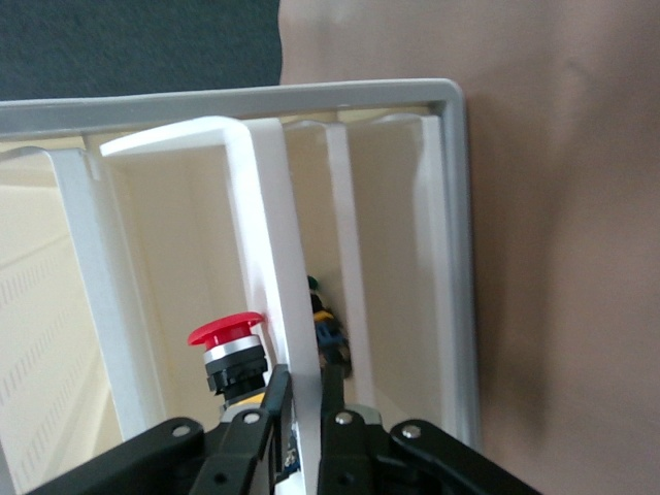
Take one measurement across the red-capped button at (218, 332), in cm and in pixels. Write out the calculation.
Actual size ≈ 3.4 cm
Opposite edges: (188, 343), (262, 317)
Size in pixels = √((262 − 188)² + (343 − 317)²) = 78 px
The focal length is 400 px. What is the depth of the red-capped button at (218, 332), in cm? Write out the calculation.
Depth = focal length × actual size / size in pixels = 400 × 3.4 / 78 = 17.4 cm
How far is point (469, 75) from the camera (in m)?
0.245
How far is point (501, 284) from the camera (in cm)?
24.9
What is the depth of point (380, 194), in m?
0.289
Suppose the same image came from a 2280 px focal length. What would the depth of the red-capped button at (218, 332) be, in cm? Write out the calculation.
Depth = focal length × actual size / size in pixels = 2280 × 3.4 / 78 = 99.4 cm
